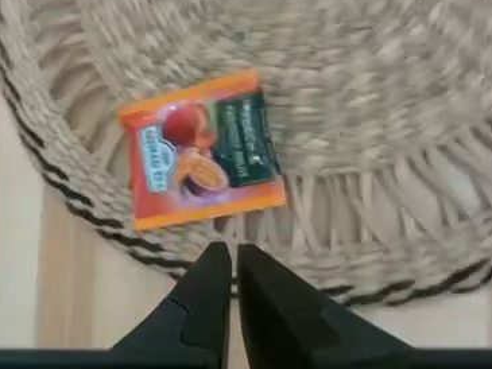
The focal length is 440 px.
How much more forward travel do the fingers need to be level with the sachet @ (x=202, y=151)? Tell me briefly.
To be level with the sachet @ (x=202, y=151), the gripper must still advance 11.0cm.
How far is the sachet @ (x=202, y=151) displaced sideways from the gripper fingers? Tell me briefly.
The left/right displacement of the sachet @ (x=202, y=151) relative to the tool tip is 0.5cm left.
